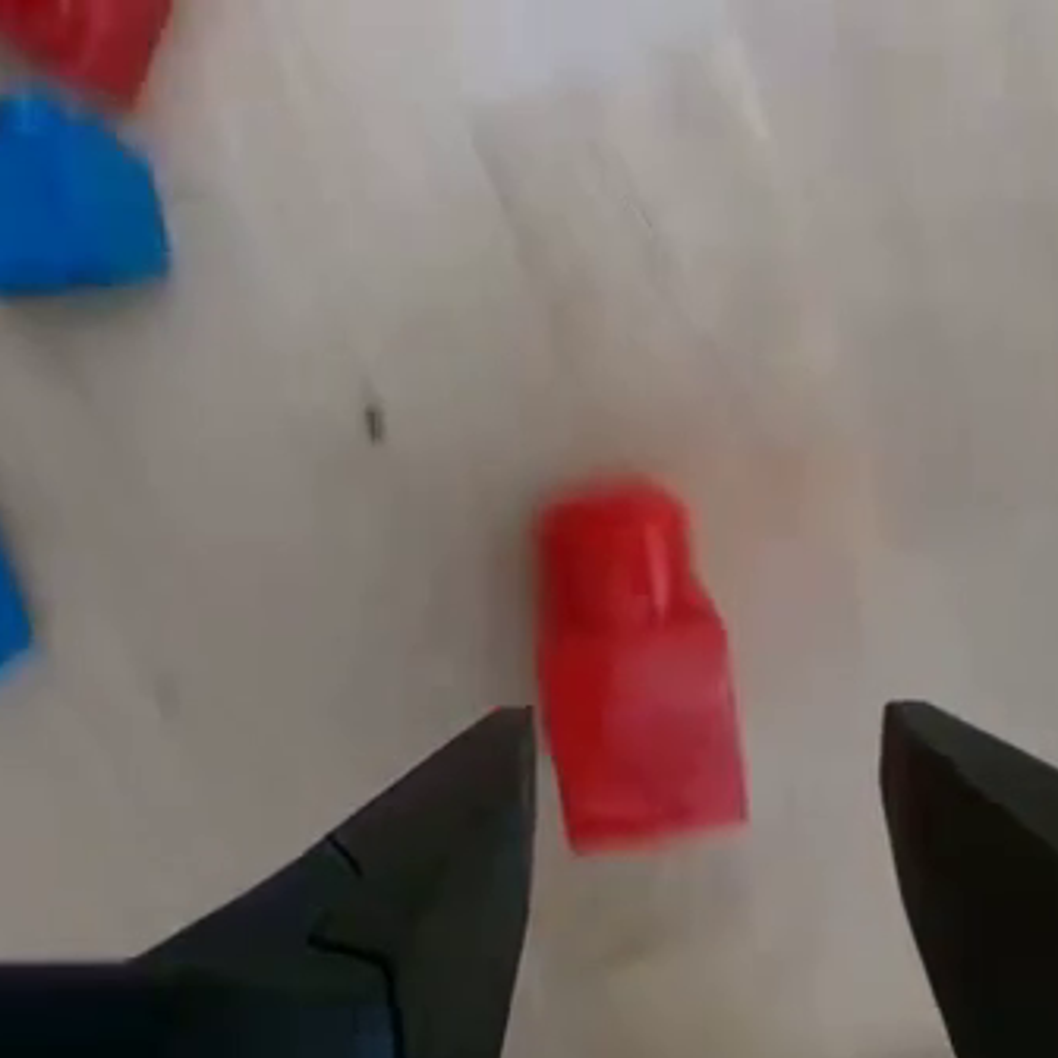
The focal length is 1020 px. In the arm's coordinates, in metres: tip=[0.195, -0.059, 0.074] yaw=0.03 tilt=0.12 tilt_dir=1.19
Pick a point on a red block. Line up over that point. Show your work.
Red block: pixel (640, 669)
Spot straight below the gripper: (655, 603)
Error right in the picture ≈ -0.002 m
Error up in the picture ≈ -0.010 m
Picture right, in the arm's axes = (cos(yaw), sin(yaw)) = (cos(0.03), sin(0.03)) = (1.000, 0.030)
Picture up, in the arm's axes = (-sin(yaw), cos(yaw)) = (-0.030, 1.000)
Move = error right * picture right + error up * picture up = -0.002 * (1.000, 0.030) + (-0.010) * (-0.030, 1.000) = (-0.002, -0.010) m
New position = tip + move = (0.195, -0.059) + (-0.002, -0.010) = (0.193, -0.069) m
Distance to move = sqrt((-0.002)^2 + (-0.010)^2) = 0.010 m
Lined up before the move (within 0.02 m)? 0.010 < 0.02, so yes
